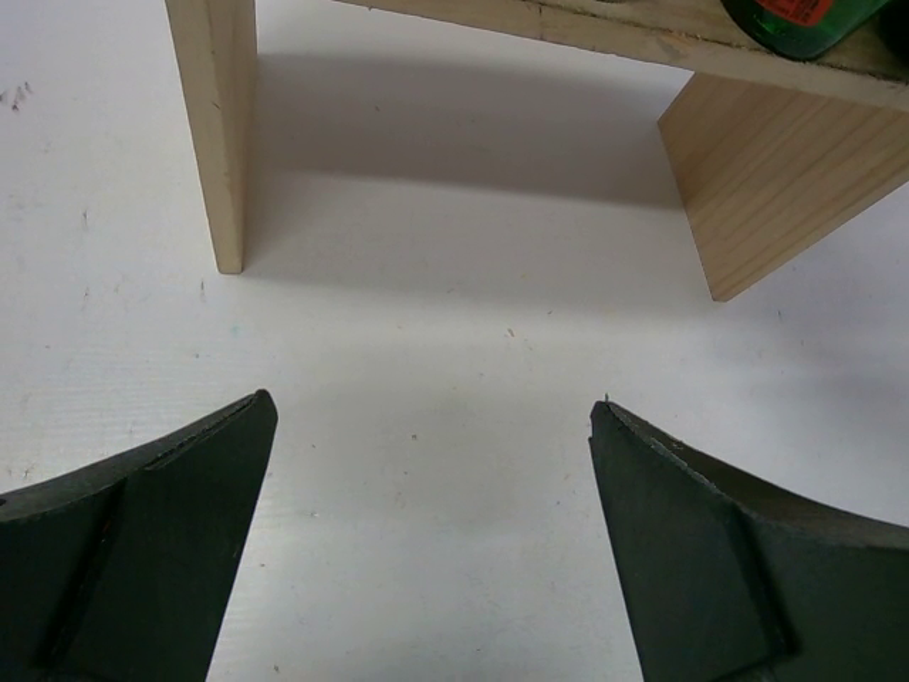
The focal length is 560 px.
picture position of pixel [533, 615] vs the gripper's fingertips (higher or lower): lower
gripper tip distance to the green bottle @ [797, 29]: 22.4 cm
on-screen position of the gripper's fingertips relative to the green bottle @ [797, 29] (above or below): below
